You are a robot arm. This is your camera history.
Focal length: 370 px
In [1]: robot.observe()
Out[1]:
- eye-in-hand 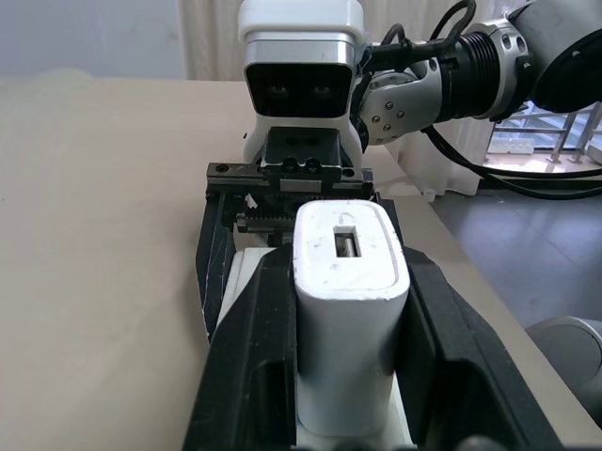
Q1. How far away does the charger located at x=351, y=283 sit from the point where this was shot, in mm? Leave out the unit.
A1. 70

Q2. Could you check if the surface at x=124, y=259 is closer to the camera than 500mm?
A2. Yes.

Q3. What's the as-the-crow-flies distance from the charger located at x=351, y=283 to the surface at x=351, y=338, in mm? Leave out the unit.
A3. 11

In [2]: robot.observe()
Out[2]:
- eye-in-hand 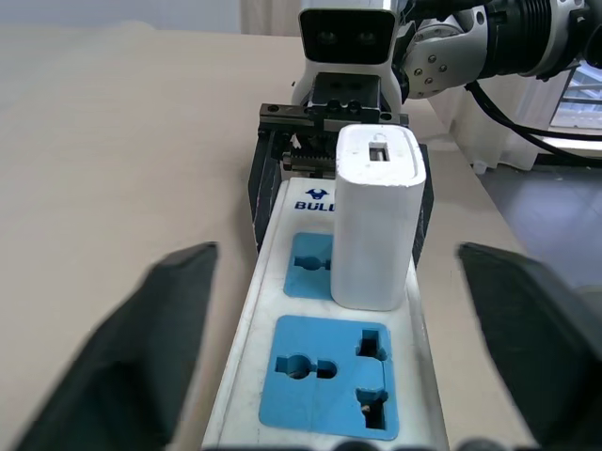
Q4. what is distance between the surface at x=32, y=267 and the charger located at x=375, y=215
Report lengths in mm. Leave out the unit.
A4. 175

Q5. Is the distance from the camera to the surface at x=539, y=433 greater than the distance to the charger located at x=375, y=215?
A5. No.

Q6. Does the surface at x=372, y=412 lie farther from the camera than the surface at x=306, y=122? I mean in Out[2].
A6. No.

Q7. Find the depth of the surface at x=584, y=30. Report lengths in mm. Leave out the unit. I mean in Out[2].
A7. 243

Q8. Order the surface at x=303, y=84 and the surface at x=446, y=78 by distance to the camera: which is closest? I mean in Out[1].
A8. surface at x=303, y=84

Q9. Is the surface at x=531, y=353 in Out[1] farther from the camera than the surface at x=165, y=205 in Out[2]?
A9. No.

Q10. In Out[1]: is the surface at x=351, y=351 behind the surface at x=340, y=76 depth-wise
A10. No.

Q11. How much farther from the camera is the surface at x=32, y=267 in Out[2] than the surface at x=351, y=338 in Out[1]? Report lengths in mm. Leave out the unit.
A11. 111

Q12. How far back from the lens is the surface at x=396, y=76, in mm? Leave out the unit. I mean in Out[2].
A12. 234

